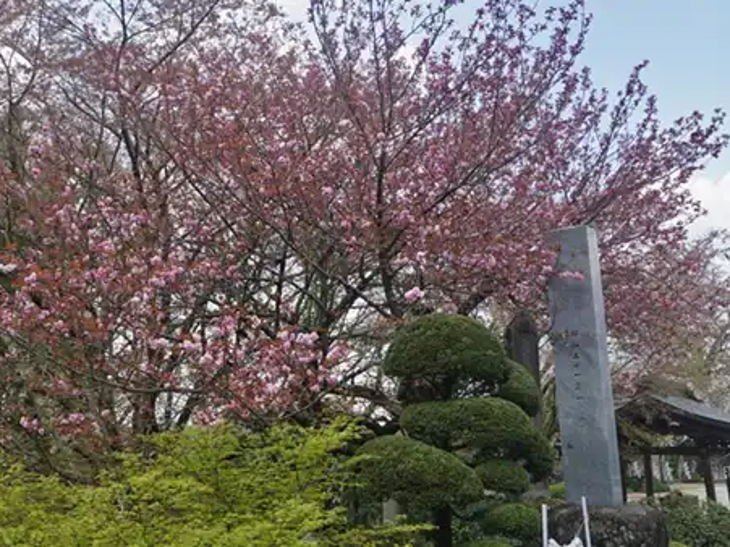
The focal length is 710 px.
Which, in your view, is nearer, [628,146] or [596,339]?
[596,339]

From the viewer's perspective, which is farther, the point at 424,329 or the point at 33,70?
the point at 33,70

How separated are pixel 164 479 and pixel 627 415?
8564mm

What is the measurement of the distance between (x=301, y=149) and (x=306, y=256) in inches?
42.6

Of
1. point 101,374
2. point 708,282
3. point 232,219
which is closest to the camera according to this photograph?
point 101,374

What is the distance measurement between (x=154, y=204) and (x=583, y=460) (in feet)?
13.7

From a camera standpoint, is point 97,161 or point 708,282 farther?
point 708,282

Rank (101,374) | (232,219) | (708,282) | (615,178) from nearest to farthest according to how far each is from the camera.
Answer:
(101,374), (232,219), (615,178), (708,282)

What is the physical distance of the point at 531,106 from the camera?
656cm

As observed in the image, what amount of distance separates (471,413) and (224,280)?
2.54m

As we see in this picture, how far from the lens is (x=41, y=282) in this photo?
4.92 m

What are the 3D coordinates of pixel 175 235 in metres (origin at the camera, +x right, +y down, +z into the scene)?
(-1.77, -0.36, 6.52)

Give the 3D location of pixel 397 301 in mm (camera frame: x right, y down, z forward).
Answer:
(280, 248, 6216)

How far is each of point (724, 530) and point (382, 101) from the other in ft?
19.1

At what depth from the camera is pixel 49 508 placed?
153 inches

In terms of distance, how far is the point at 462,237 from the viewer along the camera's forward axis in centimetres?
583

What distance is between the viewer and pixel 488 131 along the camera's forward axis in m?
6.13

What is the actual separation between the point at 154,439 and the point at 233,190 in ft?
8.39

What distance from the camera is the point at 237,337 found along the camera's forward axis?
5.99 metres

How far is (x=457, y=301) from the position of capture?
6801mm

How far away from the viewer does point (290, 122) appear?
253 inches

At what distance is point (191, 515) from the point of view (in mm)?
3402

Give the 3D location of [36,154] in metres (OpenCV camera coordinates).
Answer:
(-3.02, -1.09, 6.32)
